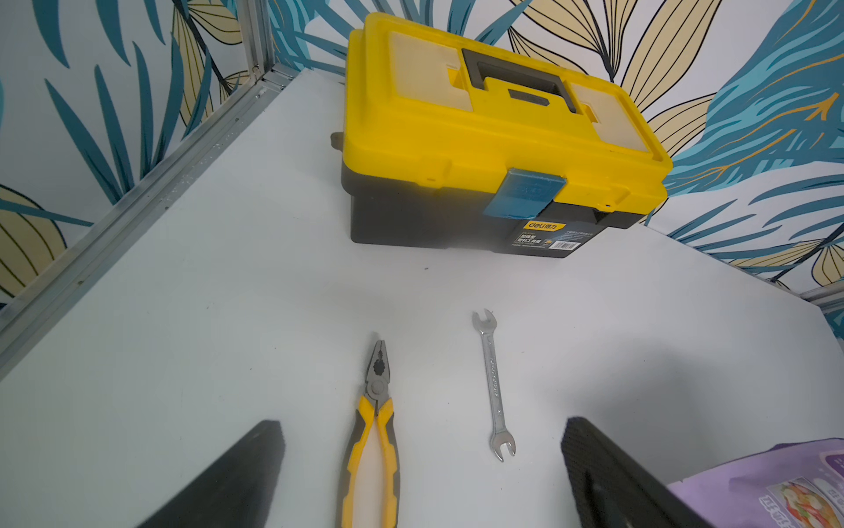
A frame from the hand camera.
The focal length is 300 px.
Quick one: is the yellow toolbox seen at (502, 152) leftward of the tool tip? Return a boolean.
false
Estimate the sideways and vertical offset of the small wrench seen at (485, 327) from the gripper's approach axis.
7.8 centimetres right, then 14.2 centimetres down
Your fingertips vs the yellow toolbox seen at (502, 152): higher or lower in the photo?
lower
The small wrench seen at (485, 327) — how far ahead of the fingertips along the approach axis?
22.7 centimetres
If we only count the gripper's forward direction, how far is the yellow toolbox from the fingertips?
21.2 centimetres
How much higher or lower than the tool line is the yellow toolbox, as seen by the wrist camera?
5.0 centimetres up
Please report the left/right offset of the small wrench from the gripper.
7.8 centimetres right
